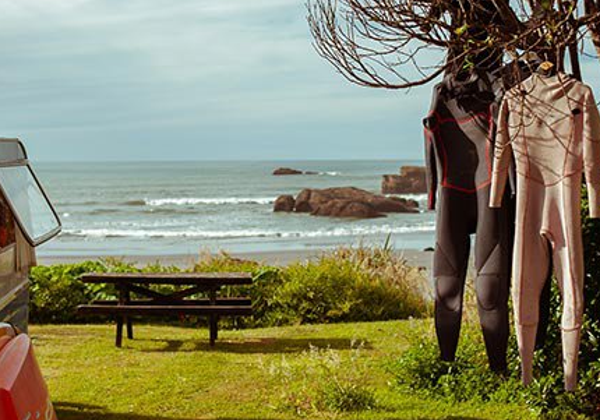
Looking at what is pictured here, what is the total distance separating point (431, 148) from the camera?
7.88m

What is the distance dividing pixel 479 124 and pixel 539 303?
1.48 meters

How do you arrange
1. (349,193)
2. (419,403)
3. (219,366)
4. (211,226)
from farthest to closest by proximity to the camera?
1. (349,193)
2. (211,226)
3. (219,366)
4. (419,403)

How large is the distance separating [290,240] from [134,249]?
261 inches

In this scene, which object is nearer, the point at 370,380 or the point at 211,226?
the point at 370,380

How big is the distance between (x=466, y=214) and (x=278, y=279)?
764 centimetres

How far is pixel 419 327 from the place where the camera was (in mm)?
12475

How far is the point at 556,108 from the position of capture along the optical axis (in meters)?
7.01

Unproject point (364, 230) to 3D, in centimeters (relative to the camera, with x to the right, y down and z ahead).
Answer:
(292, 95, 4271)

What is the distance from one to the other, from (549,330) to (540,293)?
93cm

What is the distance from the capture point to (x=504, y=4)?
756 cm

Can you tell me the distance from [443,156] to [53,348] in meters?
6.46

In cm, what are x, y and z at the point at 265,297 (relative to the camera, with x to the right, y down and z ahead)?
(-55, 139, 1485)

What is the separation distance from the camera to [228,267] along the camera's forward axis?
16186mm

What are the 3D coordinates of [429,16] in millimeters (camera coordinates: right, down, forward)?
(988, -1491, 7288)

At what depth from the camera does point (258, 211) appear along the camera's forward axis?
55.1 m

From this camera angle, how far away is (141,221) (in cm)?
4844

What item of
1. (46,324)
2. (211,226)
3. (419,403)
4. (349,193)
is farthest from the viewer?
(349,193)

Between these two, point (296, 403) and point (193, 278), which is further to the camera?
point (193, 278)

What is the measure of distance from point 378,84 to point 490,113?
921 mm

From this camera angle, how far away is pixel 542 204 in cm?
708

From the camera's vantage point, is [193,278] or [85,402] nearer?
[85,402]

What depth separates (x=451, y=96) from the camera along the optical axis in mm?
7733
